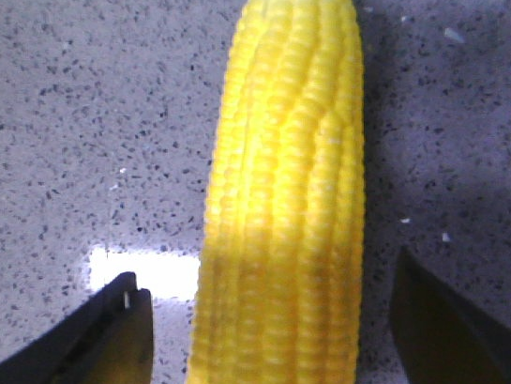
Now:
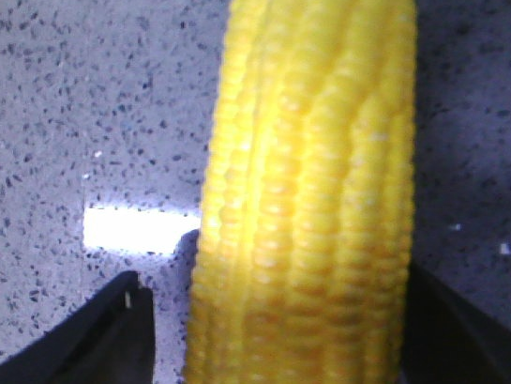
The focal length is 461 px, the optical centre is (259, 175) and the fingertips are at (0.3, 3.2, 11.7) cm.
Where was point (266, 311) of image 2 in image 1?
[255, 270]
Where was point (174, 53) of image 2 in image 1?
[185, 89]
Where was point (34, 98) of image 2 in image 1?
[72, 126]
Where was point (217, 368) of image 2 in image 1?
[219, 319]
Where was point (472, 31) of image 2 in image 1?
[412, 68]
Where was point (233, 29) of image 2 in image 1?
[231, 68]
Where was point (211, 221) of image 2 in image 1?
[214, 208]
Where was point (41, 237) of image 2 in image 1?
[73, 239]
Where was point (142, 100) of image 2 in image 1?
[159, 126]
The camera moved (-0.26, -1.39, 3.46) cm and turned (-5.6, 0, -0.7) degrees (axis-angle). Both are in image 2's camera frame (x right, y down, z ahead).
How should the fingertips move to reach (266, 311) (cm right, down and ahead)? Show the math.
In image 1: (255, 270)
Lens distortion: small
Without the rotation = (255, 270) rotated by (5.6, 0, 0.7) degrees = (254, 224)
Parallax in y = 224 - 311 = -87 px
Pixels from centre = 224 - 175 = 49 px
Depth = (focal length * move down - pixels from centre * move ahead) / parallax = (461 * (-1.39) - 49 * 3.46) / (-87) = (-640.79 - 169.54) / (-87) = -810.33 / (-87) = 9.3 cm
Right of the camera = (x - centre x) * depth / focal length = (266 - 259) * 9.3 / 461 = 0.1 cm
Down from the camera = (y - centre y) * depth / focal length = (311 - 175) * 9.3 / 461 = 2.7 cm
From the fingertips = (right, down, depth) - fingertips = (0.1, 2.7, 9.3) - (0.3, 3.2, 11.7) = (-0.2, -0.5, -2.4) cm
Between the fingers? maybe
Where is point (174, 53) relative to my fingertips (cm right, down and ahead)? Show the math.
In image 1: (185, 89)
Lens distortion: small
Without the rotation = (185, 89) rotated by (5.6, 0, 0.7) degrees = (185, 40)
Parallax in y = 40 - 53 = -13 px
Pixels from centre = 40 - 175 = -135 px
Depth = (focal length * move down - pixels from centre * move ahead) / parallax = (461 * (-1.39) - (-135) * 3.46) / (-13) = (-640.79 - (-467.1)) / (-13) = -173.69 / (-13) = 13.4 cm
Right of the camera = (x - centre x) * depth / focal length = (174 - 259) * 13.4 / 461 = -2.5 cm
Down from the camera = (y - centre y) * depth / focal length = (53 - 175) * 13.4 / 461 = -3.5 cm
From the fingertips = (right, down, depth) - fingertips = (-2.5, -3.5, 13.4) - (0.3, 3.2, 11.7) = (-2.8, -6.7, 1.7) cm
Between the fingers? no
